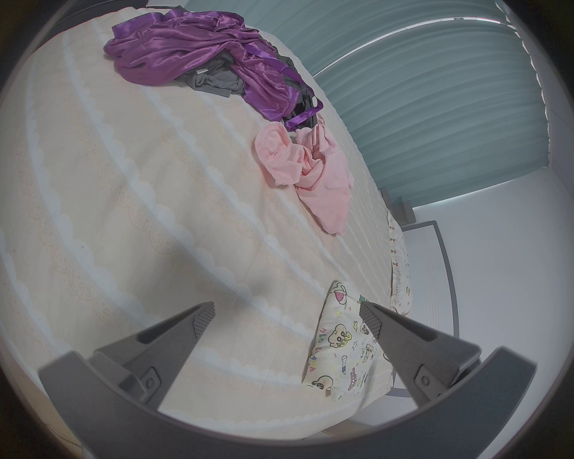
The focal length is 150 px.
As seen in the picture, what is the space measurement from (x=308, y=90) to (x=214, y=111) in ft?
0.756

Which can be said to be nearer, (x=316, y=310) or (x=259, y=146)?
(x=259, y=146)

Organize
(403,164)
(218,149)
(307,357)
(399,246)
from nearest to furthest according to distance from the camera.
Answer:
(218,149), (307,357), (399,246), (403,164)

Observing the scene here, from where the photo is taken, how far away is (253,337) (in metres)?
0.156

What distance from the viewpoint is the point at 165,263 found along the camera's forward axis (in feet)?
0.374

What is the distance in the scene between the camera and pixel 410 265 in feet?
3.596

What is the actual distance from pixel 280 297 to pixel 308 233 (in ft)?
0.408

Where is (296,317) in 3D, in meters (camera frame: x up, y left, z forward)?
(-0.130, -0.015, 0.210)

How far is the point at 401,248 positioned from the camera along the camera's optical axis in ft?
3.053

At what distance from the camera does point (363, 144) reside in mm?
1217

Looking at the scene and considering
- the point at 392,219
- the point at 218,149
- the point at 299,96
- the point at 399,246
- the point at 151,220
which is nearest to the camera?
the point at 151,220

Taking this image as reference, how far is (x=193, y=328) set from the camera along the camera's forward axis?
65 millimetres

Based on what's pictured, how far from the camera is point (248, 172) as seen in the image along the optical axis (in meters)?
0.208

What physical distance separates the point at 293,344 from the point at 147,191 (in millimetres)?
259

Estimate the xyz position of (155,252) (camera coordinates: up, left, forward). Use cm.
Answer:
(-2.0, 11.3, 11.0)

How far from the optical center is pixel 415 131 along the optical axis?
933 millimetres

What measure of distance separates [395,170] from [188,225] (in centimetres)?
174.1

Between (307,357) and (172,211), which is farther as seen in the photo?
(307,357)

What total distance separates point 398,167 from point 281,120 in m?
1.507

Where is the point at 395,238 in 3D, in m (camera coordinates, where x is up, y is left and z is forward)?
(-0.066, -0.801, 0.982)

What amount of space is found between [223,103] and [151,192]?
19.3 cm

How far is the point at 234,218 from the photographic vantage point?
0.178m

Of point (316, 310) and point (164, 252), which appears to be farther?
point (316, 310)
